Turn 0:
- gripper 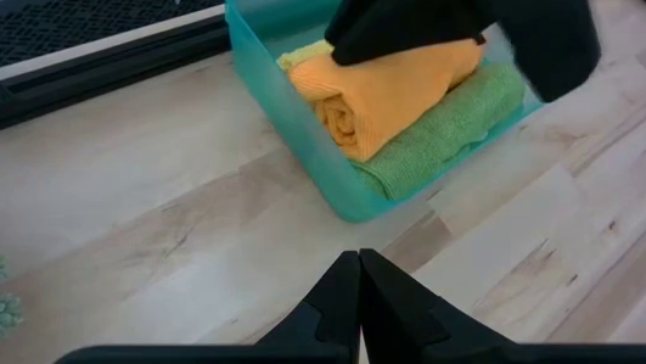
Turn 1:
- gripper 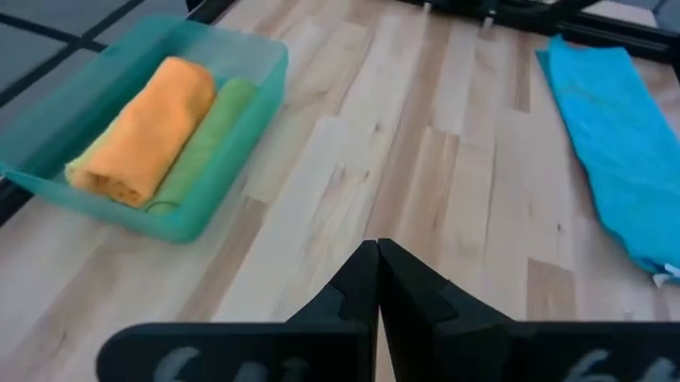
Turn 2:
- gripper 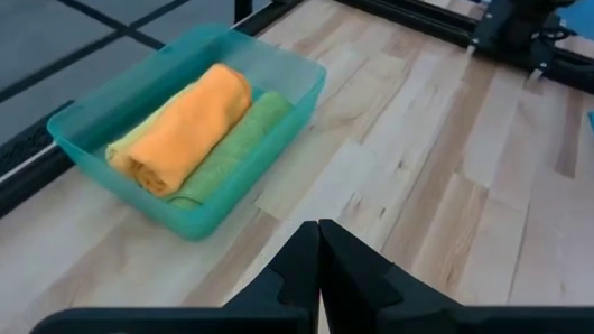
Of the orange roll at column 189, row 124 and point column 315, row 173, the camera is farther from point column 315, row 173.
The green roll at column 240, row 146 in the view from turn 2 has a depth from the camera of 36.2 centimetres.
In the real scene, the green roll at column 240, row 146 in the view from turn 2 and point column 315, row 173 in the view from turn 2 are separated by 10.2 centimetres, point to point.
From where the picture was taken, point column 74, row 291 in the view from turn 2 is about 30.3 centimetres away.
